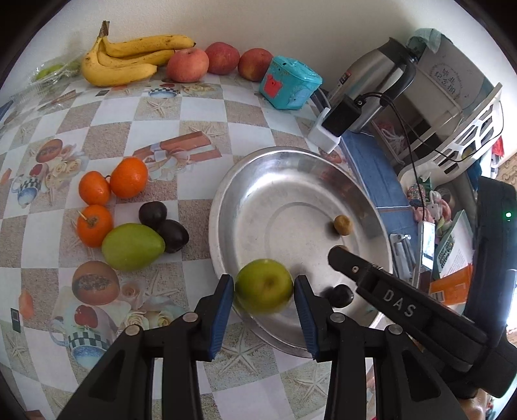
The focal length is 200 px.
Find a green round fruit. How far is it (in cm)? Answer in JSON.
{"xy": [263, 286], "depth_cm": 10.7}
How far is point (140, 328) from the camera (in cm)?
6.5
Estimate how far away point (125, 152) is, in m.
0.174
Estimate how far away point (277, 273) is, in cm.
11.1
